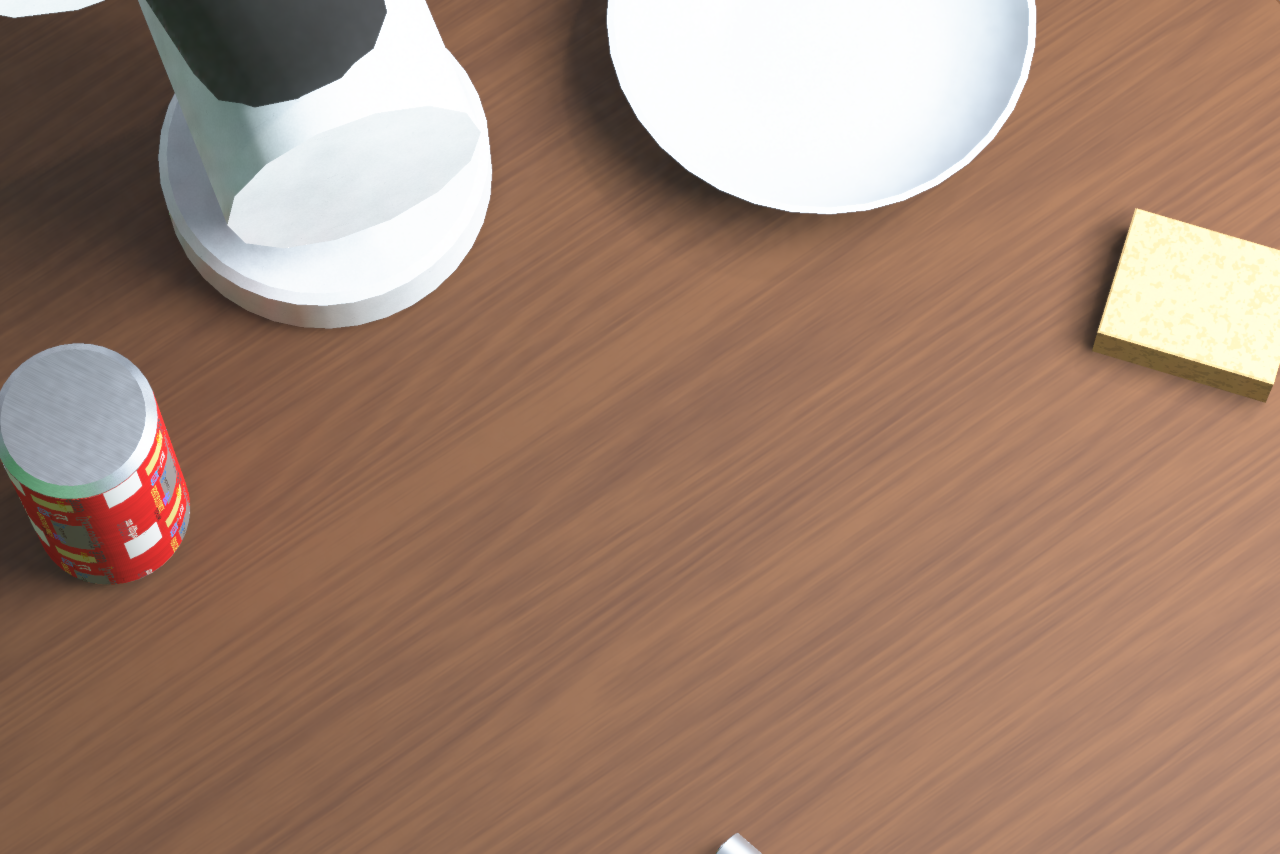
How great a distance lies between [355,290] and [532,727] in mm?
202

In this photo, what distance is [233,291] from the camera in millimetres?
1673

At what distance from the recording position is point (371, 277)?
1.657m

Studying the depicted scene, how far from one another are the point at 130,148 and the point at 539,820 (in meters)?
0.356

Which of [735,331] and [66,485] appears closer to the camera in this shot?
[66,485]

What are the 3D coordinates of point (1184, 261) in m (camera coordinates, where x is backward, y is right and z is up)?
(-1.669, 0.234, 0.071)

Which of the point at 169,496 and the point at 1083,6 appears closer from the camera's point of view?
the point at 169,496

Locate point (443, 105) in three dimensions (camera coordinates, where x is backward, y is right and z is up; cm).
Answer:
(-154.5, -7.8, 12.8)

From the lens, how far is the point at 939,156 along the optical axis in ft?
5.537

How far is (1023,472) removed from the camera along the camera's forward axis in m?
1.663

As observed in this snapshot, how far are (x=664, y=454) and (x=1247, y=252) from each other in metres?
0.266

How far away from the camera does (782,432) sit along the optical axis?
167.0 cm

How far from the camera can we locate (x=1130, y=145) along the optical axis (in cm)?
171.4

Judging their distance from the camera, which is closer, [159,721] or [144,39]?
[159,721]

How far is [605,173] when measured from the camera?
5.614 ft

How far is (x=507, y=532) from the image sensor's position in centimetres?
165.5

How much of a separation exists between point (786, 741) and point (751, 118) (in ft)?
0.930
